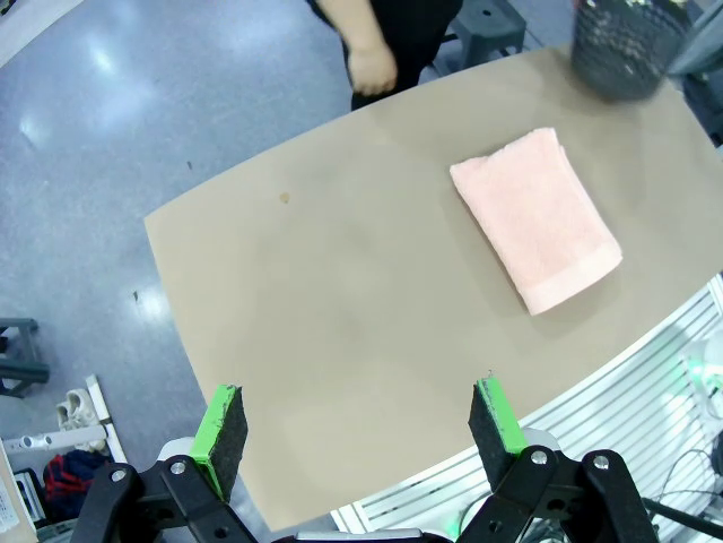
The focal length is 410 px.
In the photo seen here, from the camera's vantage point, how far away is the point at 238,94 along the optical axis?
69.39 inches

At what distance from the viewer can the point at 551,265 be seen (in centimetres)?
56.9

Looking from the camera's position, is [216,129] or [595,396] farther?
[216,129]

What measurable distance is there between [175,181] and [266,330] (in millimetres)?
1360

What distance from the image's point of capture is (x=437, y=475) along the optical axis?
2.325ft

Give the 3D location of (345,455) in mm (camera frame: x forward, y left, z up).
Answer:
(591, 23, -271)

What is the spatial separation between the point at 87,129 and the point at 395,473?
227.1 cm

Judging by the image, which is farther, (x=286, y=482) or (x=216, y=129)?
(x=216, y=129)

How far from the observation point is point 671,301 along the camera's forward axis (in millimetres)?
608

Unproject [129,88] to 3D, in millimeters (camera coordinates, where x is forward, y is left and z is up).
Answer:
(1837, 1269, 1042)

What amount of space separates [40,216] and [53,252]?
10.58 inches

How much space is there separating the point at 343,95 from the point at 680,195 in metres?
1.455

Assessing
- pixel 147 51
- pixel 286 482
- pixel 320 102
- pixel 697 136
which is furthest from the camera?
pixel 147 51

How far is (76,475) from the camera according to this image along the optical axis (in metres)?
1.312

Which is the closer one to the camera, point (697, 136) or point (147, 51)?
point (697, 136)

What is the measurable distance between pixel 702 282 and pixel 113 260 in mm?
2084

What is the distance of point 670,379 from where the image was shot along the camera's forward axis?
2.324 feet

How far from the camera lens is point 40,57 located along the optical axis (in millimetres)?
1975

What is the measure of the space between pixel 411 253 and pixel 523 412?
0.311m

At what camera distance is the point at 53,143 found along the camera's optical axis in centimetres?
180.4

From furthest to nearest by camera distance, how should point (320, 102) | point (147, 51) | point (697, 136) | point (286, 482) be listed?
point (147, 51), point (320, 102), point (697, 136), point (286, 482)

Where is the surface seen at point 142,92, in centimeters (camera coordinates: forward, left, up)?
(182.2, 116.1, 99.5)

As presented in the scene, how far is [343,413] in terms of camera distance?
60.4 cm
